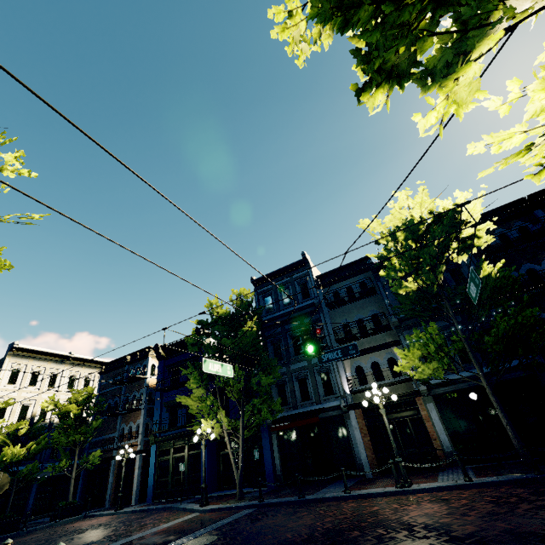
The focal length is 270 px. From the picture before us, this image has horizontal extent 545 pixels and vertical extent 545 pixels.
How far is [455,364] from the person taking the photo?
1414cm

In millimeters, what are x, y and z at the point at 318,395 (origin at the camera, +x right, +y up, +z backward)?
(2890, -7662, -16969)

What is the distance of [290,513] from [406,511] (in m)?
4.19

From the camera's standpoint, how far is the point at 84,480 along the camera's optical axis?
2364 centimetres

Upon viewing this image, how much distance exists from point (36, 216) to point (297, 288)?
16.4 metres

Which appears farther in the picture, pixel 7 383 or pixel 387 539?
pixel 7 383

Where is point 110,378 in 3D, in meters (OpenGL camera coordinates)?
(-16.49, -10.78, -27.70)

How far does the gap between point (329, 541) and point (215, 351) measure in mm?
11414

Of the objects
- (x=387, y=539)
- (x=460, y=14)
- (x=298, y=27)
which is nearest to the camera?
(x=460, y=14)

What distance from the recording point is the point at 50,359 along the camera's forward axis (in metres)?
27.8

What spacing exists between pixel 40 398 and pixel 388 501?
31240mm

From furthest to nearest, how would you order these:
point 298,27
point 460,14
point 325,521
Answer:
point 325,521
point 298,27
point 460,14

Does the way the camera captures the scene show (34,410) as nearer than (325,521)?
No

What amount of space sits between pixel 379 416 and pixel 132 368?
20945mm

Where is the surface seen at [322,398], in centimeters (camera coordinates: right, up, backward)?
(308, -782, -1686)

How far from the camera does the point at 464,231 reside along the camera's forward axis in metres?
11.4

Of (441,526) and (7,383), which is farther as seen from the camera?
(7,383)

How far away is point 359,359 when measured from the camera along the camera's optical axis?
1688 cm

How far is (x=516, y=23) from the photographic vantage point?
1.54 m

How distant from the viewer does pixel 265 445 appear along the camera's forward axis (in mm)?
16953

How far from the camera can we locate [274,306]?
21.6 metres

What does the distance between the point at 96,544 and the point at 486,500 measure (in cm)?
1331

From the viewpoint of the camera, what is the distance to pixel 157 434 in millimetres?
21438
